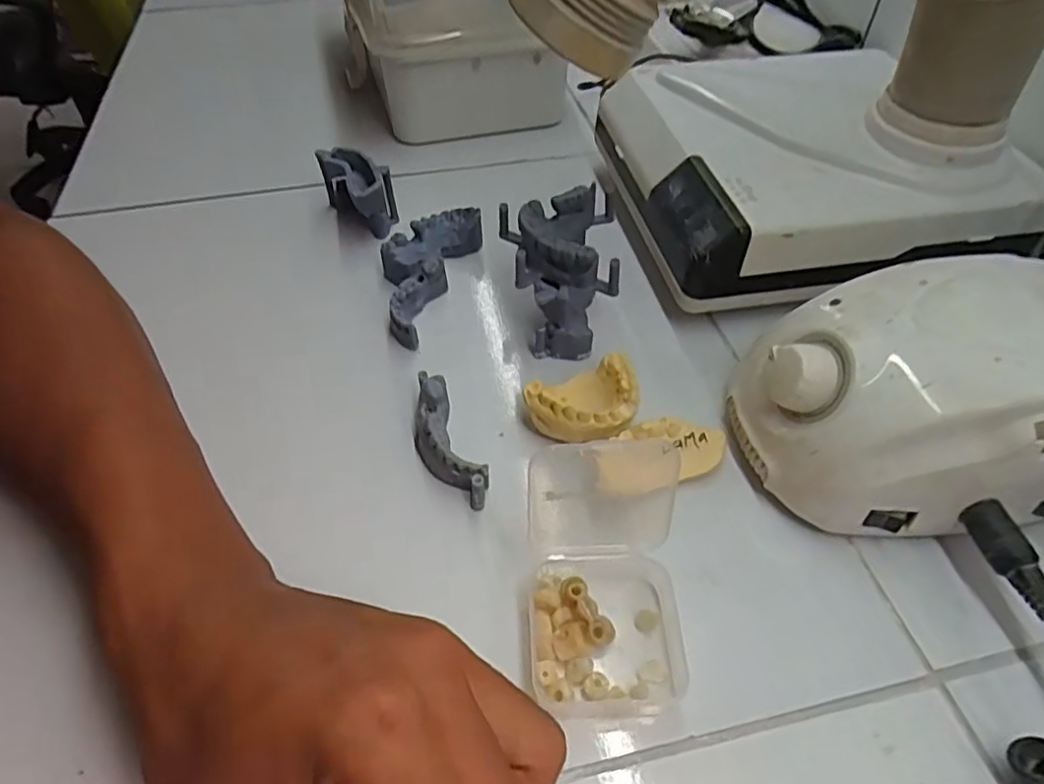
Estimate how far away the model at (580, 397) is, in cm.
30.8
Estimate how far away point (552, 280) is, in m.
0.317
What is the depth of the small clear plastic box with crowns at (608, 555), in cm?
26.2
